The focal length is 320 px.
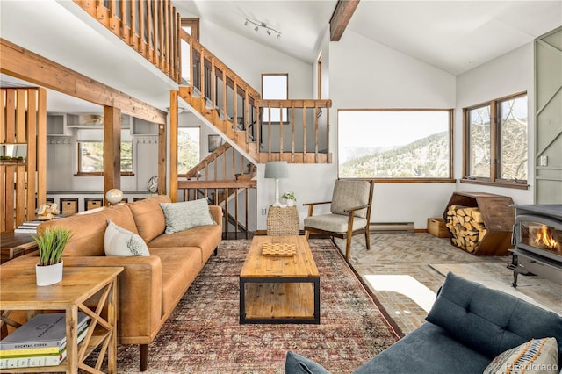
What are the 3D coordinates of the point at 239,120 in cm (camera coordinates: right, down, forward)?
(-97, -155, 743)

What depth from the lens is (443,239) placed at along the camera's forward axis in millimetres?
5359

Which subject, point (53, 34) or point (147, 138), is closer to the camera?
point (53, 34)

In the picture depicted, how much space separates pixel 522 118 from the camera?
429 centimetres

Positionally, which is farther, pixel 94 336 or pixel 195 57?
pixel 195 57

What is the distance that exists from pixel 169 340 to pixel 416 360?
5.45 ft

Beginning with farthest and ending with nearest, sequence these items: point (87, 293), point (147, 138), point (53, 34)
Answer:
1. point (147, 138)
2. point (53, 34)
3. point (87, 293)

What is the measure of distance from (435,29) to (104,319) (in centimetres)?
524

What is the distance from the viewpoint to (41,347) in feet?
5.14

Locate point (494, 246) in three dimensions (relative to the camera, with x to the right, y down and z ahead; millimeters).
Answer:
(2905, 805, 4320)

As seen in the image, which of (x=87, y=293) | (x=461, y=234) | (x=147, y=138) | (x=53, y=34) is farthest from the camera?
(x=147, y=138)

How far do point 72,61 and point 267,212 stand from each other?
11.4ft

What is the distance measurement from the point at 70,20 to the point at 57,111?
209 inches

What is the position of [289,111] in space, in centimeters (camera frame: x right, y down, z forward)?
(20, -180, 752)

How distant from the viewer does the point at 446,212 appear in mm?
5172

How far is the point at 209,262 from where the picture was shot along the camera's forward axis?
4012 millimetres

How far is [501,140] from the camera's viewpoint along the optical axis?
4.75m

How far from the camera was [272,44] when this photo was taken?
7430 mm

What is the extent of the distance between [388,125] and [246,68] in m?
3.85

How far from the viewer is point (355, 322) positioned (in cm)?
248

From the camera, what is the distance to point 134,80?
4426 mm

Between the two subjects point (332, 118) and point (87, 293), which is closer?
point (87, 293)

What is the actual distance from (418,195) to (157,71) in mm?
4743
